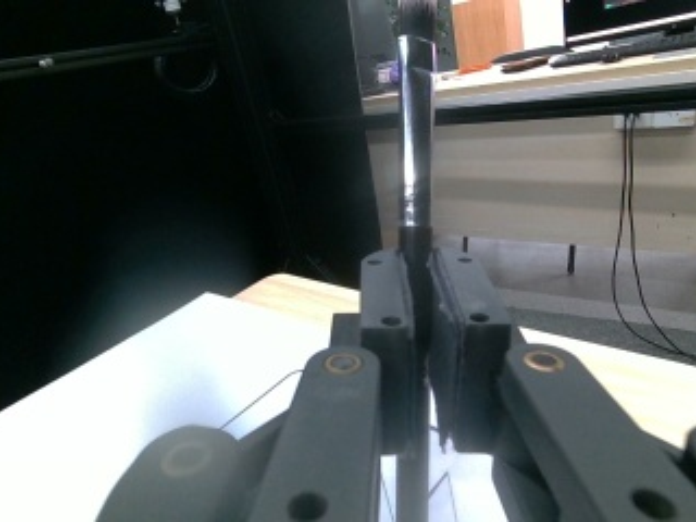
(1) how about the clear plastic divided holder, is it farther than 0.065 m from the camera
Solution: This photo doesn't show any clear plastic divided holder.
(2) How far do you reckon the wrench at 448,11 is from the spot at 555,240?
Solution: I don't see a wrench.
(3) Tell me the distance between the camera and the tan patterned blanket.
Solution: I don't see a tan patterned blanket.
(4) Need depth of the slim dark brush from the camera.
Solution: The slim dark brush sits about 0.09 m away.
